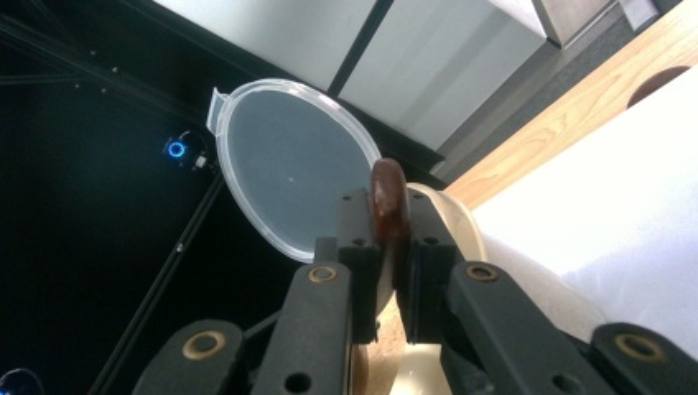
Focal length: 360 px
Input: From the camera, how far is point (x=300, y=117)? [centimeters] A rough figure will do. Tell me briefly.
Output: In camera coordinates, point (x=300, y=117) has a depth of 22 cm.
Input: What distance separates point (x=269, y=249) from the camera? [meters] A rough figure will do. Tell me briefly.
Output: Relative to the camera, point (x=269, y=249) sits at a depth of 1.37 m.
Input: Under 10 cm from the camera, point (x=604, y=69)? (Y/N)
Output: N.
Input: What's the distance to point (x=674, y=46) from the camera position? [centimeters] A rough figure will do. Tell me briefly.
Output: The range from the camera to point (x=674, y=46) is 29 cm.
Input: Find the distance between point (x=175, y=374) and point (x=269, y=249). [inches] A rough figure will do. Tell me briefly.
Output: The estimated distance from point (x=269, y=249) to point (x=175, y=374) is 54 in.
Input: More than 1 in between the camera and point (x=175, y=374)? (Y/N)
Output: Y.
